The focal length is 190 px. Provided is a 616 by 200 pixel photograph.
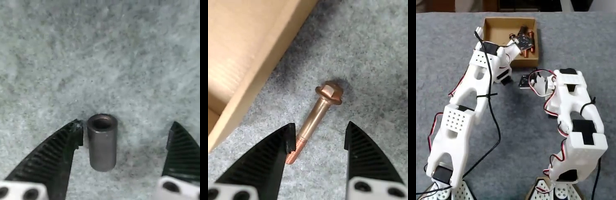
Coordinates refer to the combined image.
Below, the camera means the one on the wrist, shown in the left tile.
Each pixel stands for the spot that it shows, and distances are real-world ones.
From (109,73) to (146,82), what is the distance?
0.066 feet

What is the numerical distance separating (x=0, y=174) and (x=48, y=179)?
9.9cm

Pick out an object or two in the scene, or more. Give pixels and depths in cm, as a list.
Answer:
- dark metal sleeve [102,144]: 11.0 cm

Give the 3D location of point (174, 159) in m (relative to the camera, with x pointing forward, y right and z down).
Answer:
(0.092, 0.035, 0.028)

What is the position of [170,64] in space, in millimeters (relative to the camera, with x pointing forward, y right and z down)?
(94, 34, -18)

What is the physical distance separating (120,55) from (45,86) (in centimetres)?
4.8

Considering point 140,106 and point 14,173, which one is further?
point 140,106

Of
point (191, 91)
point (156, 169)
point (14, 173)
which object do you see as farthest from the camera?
point (156, 169)

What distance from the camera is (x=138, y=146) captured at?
125 mm

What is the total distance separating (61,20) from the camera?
0.296ft

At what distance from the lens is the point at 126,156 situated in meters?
0.131

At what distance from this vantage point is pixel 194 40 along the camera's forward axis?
8.7cm

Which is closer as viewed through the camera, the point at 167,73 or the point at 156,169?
the point at 167,73

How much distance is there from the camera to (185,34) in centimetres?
8.6

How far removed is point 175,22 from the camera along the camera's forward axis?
84 mm

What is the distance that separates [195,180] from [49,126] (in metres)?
0.088

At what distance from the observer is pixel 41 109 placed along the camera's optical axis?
0.119 m

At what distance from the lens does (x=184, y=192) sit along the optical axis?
0.239ft
